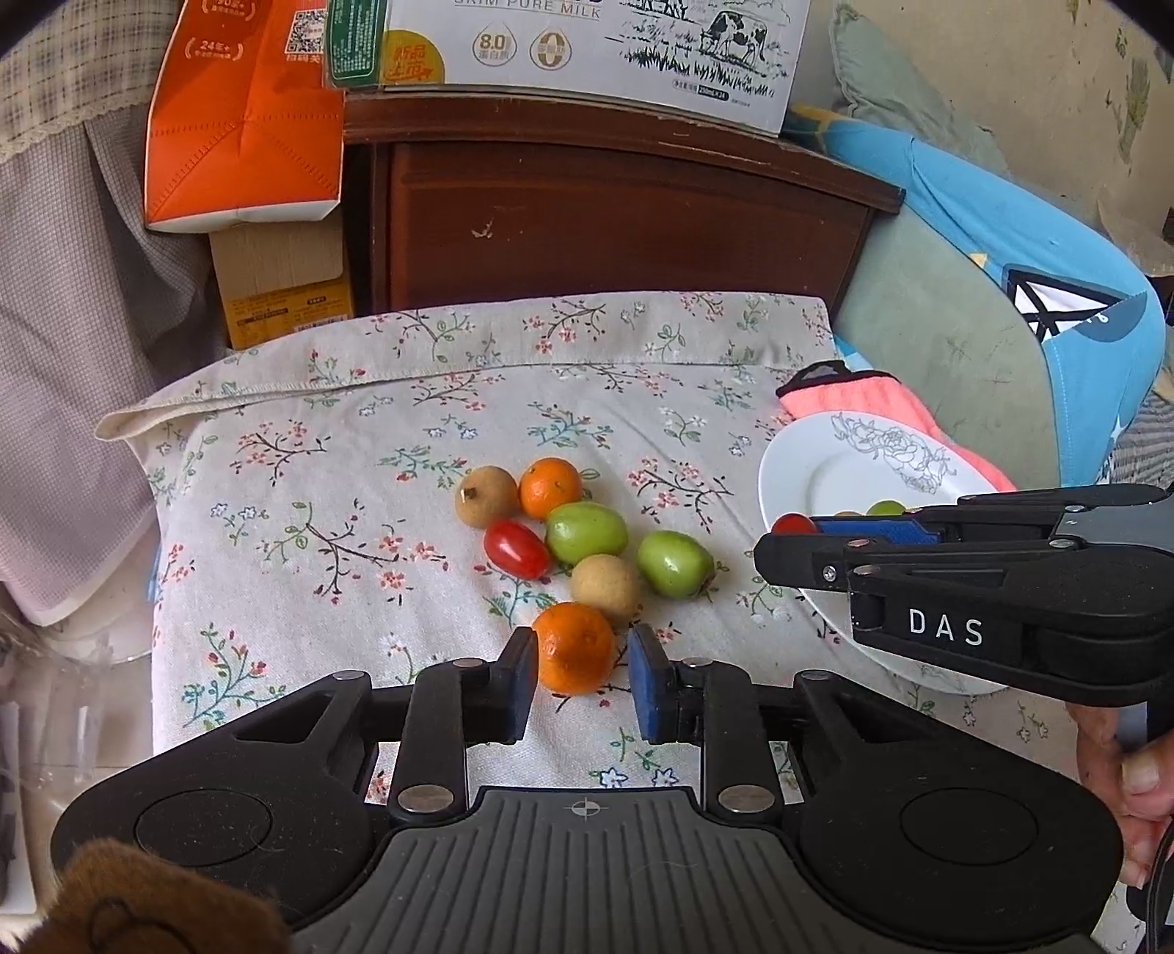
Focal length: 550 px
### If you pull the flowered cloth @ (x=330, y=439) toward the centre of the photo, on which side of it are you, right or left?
right

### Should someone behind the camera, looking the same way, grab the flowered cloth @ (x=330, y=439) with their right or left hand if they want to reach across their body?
right

